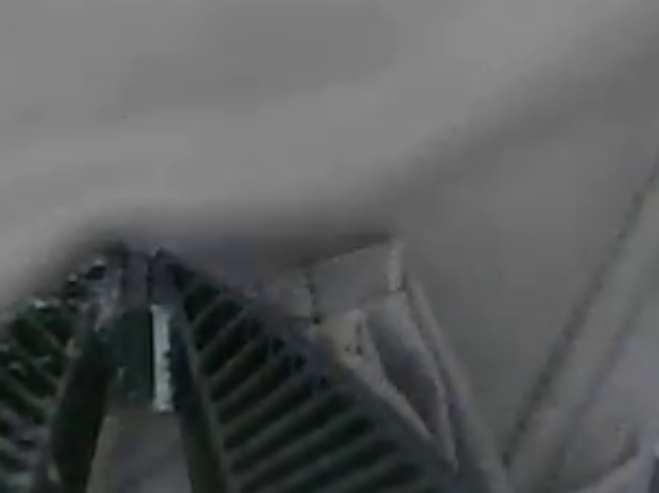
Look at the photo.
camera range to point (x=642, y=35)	138 millimetres
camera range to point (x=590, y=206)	145 millimetres
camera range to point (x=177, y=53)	131 millimetres
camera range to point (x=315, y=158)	136 millimetres
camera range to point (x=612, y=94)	141 millimetres
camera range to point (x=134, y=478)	143 millimetres
